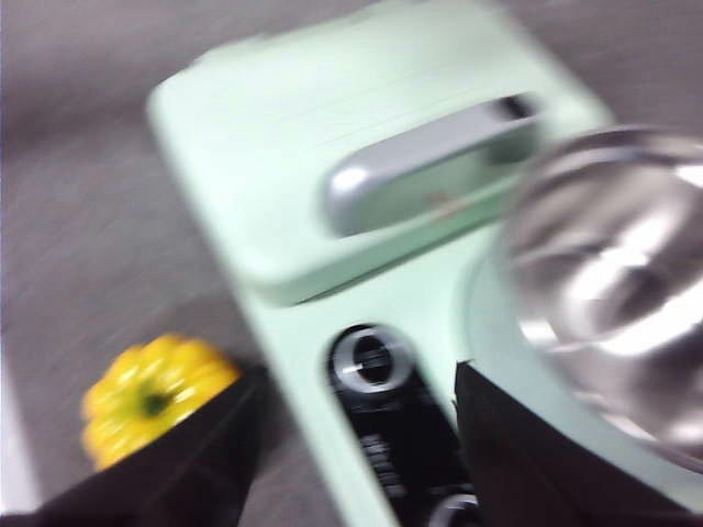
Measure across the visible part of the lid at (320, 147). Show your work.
Physical span ~ 25.4 cm
Endpoints: (192, 205), (541, 50)
Apparent span = sqrt((541 - 192)**2 + (205 - 50)**2) = 382 px
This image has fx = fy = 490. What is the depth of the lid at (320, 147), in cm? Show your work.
Distance from the camera = focal length * physical span / apparent span = 490 * 25.4 / 382 = 32.6 cm
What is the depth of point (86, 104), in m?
0.406
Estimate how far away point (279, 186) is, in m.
0.274
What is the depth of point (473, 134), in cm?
25.3
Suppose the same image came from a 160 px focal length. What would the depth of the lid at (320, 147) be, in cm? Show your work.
Distance from the camera = focal length * physical span / apparent span = 160 * 25.4 / 382 = 10.6 cm
